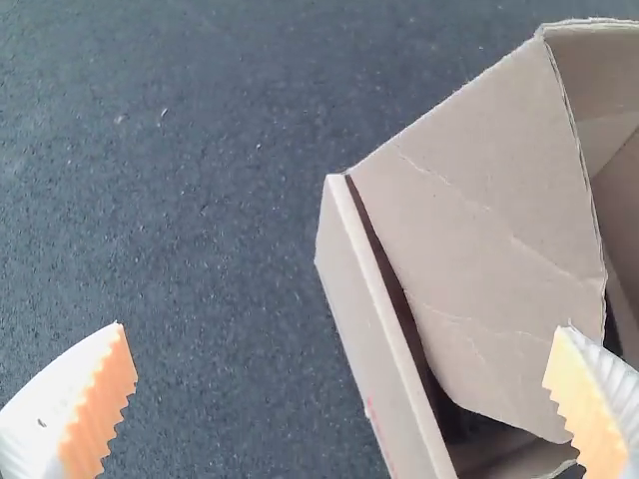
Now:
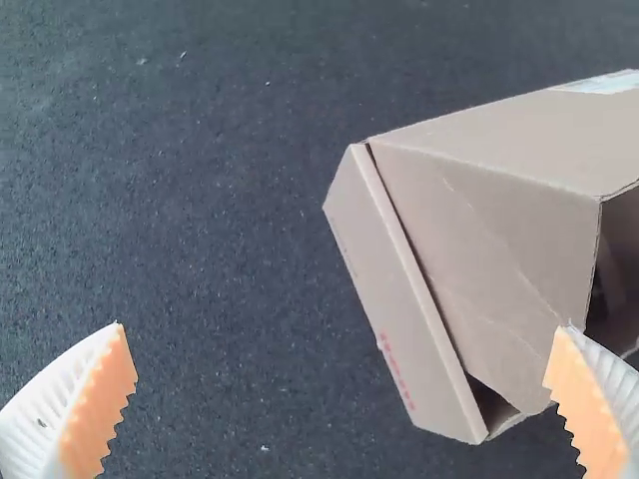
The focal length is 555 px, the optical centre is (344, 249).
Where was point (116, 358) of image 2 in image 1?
on the gripper
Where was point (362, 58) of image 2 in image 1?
[364, 114]
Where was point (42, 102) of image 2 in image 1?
[14, 164]
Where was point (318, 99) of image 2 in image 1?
[314, 164]
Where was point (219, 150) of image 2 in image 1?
[205, 225]
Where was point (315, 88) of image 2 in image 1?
[311, 151]
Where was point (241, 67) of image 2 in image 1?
[228, 127]
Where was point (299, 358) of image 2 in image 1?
[297, 451]
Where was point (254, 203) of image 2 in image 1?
[245, 285]
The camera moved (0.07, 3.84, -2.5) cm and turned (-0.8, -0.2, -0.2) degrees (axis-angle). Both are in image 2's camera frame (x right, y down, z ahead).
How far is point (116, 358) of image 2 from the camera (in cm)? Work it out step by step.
Match in image 1: it moves with the camera, so can't triangulate
Depth ≈ 11.4 cm
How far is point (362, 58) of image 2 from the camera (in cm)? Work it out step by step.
Match in image 1: (364, 114)
Lens distortion: too large to triangulate
Depth ≈ 32.0 cm
